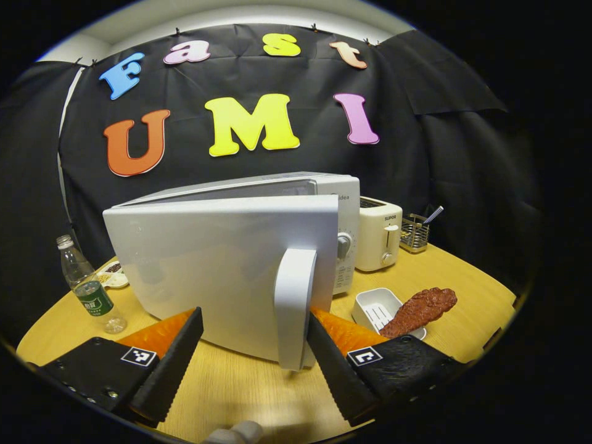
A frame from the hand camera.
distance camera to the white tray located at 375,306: 29.5 cm.
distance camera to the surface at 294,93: 65.5 cm.
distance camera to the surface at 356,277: 40.8 cm.
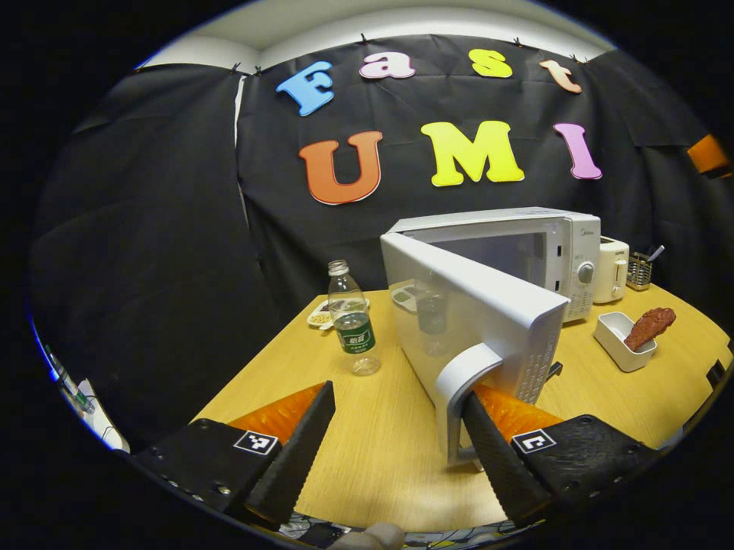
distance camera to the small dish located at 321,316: 63.0 cm.
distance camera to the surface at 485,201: 72.2 cm.
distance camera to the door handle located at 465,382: 10.6 cm.
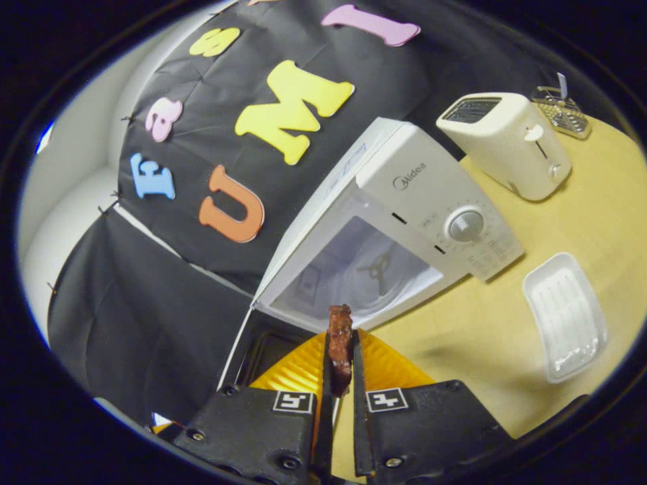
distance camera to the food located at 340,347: 10.7 cm.
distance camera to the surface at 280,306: 37.4 cm.
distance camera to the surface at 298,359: 9.7 cm.
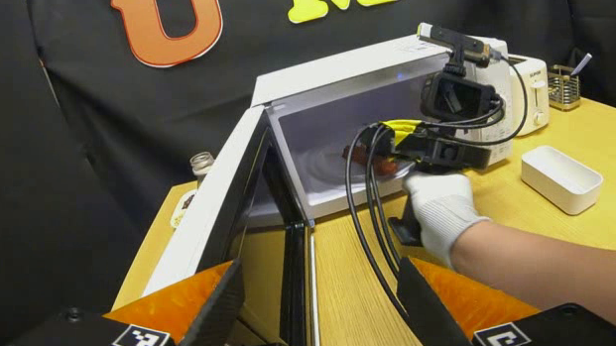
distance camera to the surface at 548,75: 54.6 cm.
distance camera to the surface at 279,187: 42.6 cm.
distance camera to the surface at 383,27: 76.9 cm.
